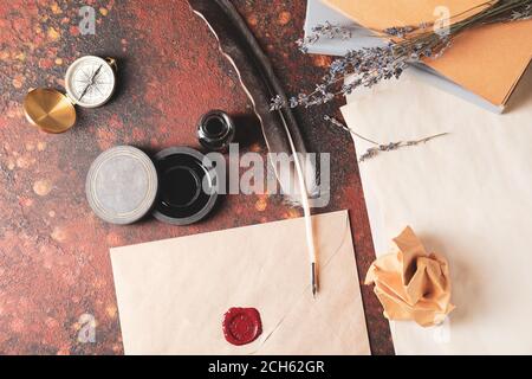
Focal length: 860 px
**Find the distance between the textured tin lid near 122,185 and the camera.**
About 61.8 centimetres from the camera.

**Find the distance between the spot at 293,222 and the camera.**
About 63.0 centimetres from the camera.

**Find the distance between the metal tin near 151,186 and the camera.**
About 61.4 centimetres from the camera.

**Find the distance between the dried lavender sprig near 377,145 and the camera.**
About 63.5 centimetres from the camera.

**Find the distance between the crumpled brown paper and the camera.**
About 58.3 centimetres from the camera.

**Find the distance between the kraft envelope near 241,278 and the camera.**
About 62.3 centimetres from the camera.

**What is the depth value of the brass compass?**
Around 63.4 centimetres.

**Camera distance of the spot at 400,89?**
The spot at 400,89 sits about 63.9 centimetres away.

